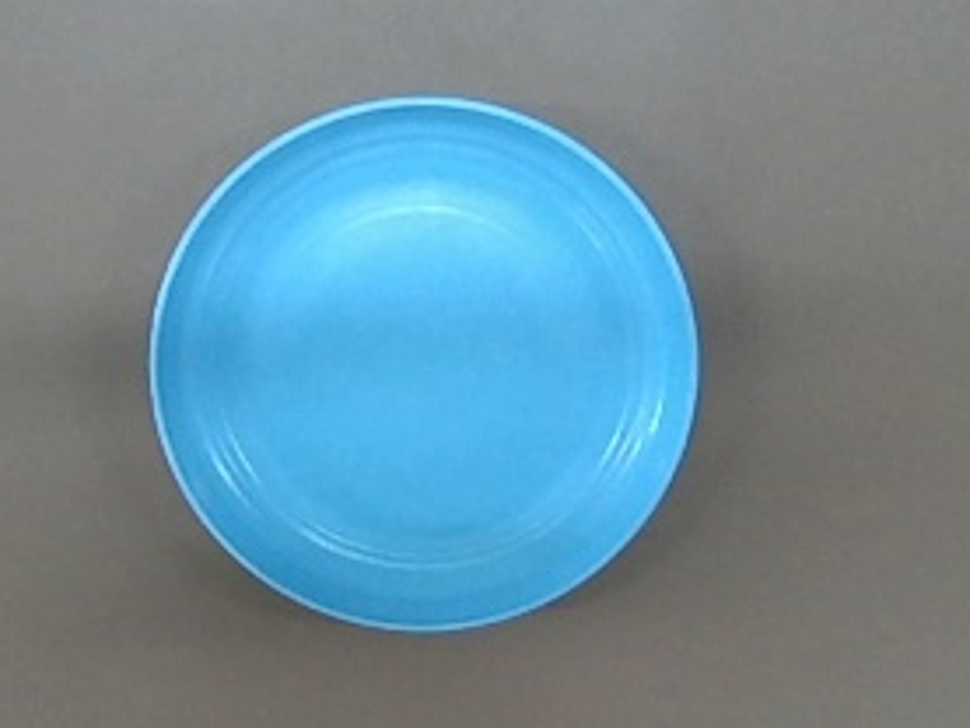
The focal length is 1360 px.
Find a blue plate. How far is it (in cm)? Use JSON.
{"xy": [428, 330], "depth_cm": 50.3}
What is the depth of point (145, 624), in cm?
54.0
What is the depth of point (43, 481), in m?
0.52
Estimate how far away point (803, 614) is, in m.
0.54
